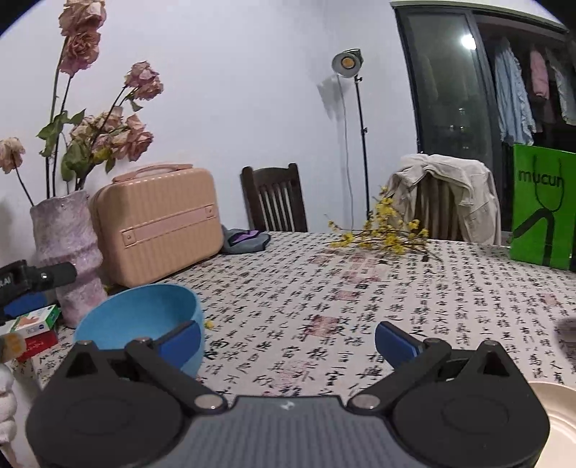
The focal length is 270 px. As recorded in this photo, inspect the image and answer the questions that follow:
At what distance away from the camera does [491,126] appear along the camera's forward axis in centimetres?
136.5

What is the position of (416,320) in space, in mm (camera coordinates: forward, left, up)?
(339, -179, -84)

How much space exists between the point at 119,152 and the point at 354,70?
5.332 feet

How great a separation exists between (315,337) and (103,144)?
0.494 metres

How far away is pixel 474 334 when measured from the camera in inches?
11.09

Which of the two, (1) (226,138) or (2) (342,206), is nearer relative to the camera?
(1) (226,138)

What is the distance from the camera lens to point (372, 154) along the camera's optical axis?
1.690 meters

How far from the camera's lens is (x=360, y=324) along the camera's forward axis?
0.350 metres

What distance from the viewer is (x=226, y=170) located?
0.943m

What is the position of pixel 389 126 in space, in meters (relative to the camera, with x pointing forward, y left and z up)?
(1.630, -0.711, 0.946)

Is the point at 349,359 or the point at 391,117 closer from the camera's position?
the point at 349,359

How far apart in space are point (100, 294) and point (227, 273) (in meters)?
0.281

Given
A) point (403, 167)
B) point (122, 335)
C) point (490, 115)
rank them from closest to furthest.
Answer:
point (122, 335), point (403, 167), point (490, 115)

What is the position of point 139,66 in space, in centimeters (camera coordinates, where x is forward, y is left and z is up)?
(34.3, 27.9, 36.4)

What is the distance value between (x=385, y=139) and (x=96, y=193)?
176.2cm

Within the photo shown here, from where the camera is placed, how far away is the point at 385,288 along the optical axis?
441 millimetres

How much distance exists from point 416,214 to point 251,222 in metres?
0.803

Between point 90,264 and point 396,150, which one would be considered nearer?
point 90,264

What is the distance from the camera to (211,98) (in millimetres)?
824

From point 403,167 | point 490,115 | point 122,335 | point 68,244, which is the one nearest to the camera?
point 122,335

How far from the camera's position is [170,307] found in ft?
1.030

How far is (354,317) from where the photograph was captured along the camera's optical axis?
372 mm

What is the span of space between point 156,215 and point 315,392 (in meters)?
0.484
